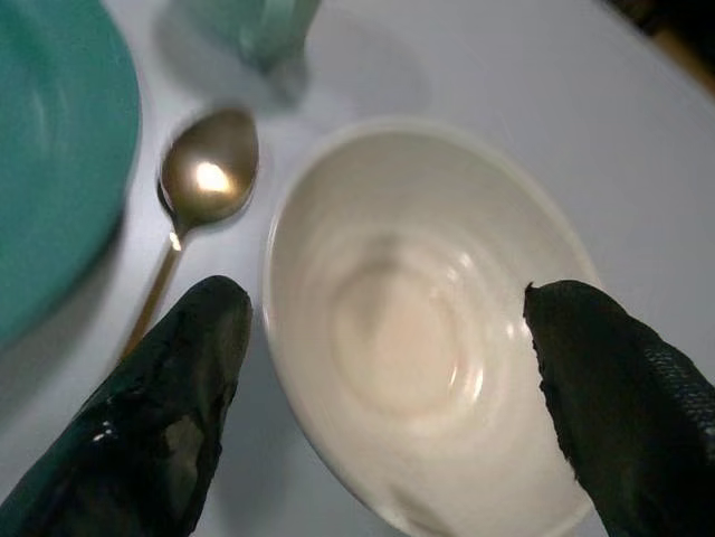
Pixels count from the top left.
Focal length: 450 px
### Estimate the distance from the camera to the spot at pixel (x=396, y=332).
19.8 cm

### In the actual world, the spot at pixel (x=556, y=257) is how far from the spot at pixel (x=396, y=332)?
7.6 cm

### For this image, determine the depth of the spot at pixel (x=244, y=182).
19.0 cm

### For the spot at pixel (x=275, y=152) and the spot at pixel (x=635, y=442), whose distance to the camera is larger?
The spot at pixel (x=275, y=152)

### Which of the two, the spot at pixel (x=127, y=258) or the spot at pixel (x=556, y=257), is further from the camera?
The spot at pixel (x=556, y=257)

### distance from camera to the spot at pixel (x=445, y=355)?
20.2 cm

